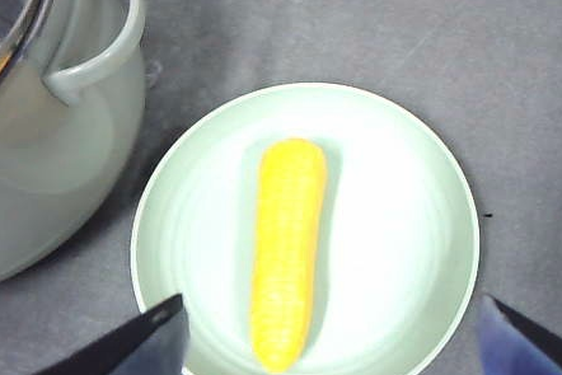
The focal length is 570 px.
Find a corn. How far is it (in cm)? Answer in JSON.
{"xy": [286, 251], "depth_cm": 31.3}
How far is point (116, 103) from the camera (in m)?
0.318
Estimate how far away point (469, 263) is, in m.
0.321
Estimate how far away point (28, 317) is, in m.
0.345
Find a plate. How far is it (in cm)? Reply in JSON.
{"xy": [439, 214], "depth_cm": 34.8}
